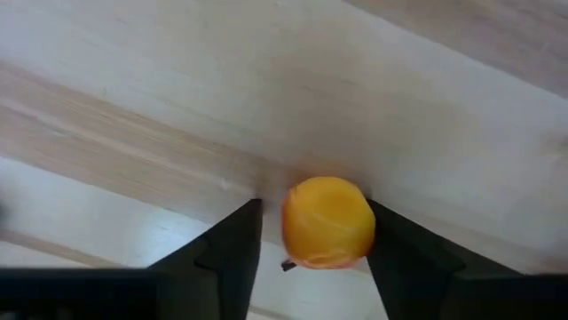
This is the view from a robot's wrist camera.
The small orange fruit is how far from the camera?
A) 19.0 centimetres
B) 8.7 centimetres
B)
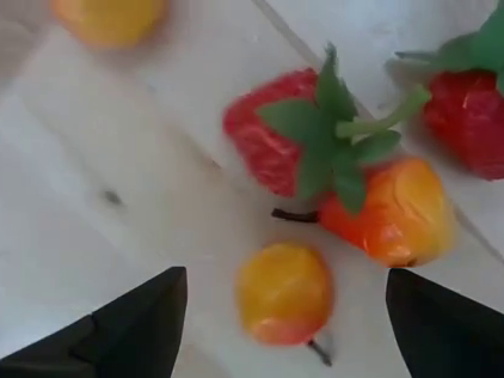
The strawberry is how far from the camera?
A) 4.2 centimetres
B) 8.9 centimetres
B)
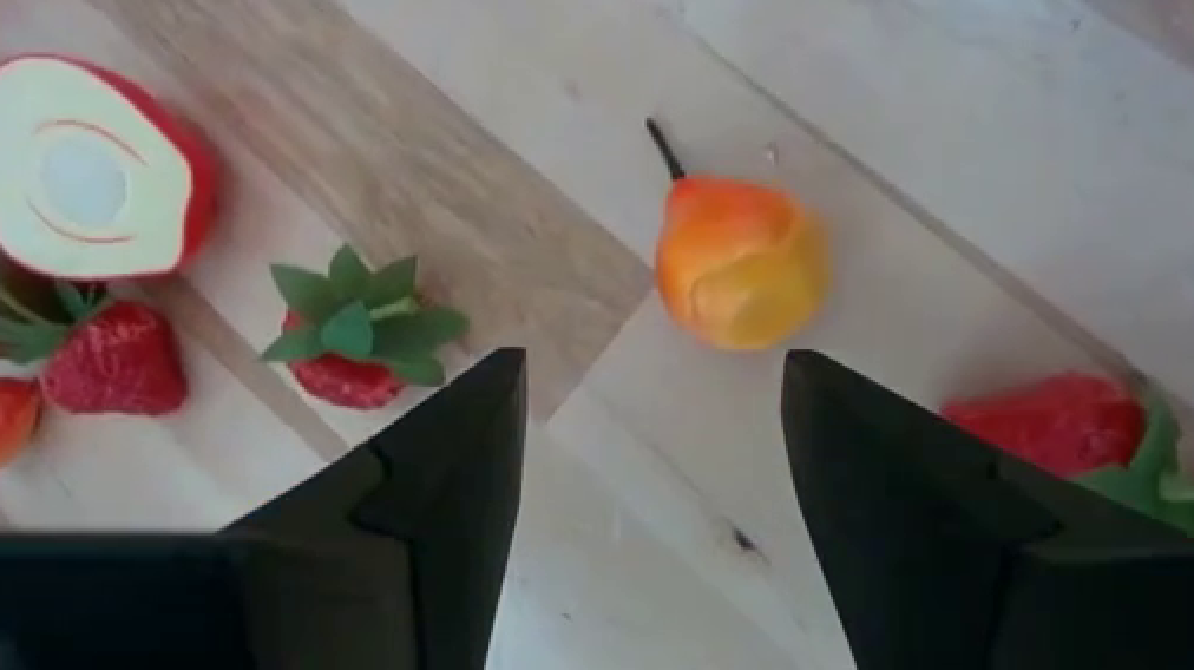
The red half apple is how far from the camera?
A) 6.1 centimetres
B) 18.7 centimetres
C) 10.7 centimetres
B)
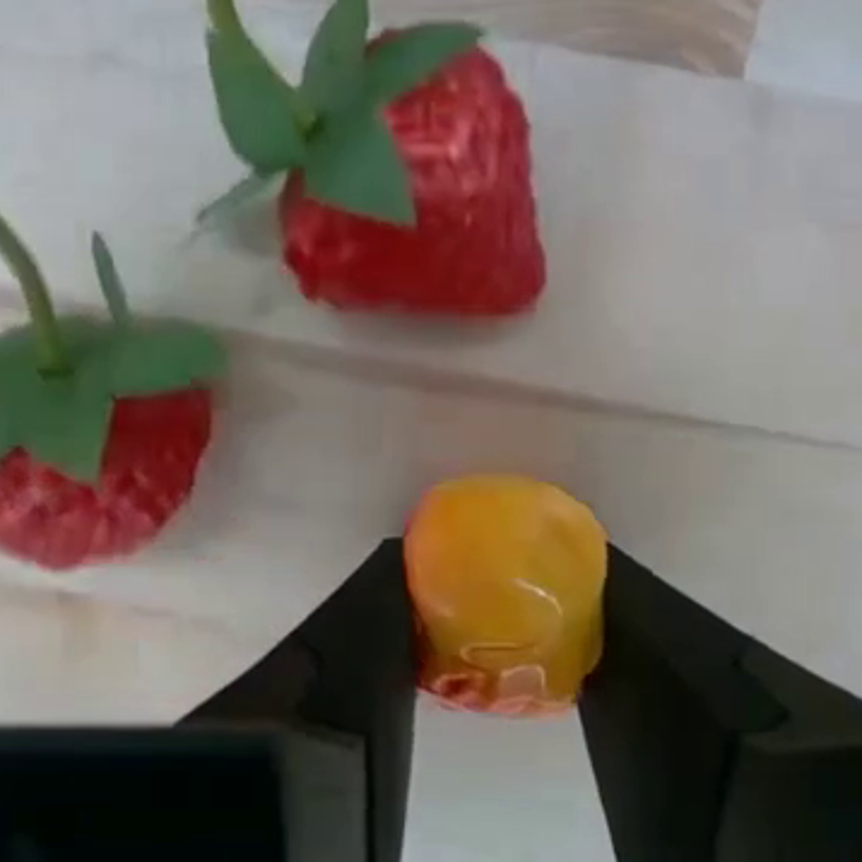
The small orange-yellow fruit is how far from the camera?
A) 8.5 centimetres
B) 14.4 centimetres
A)
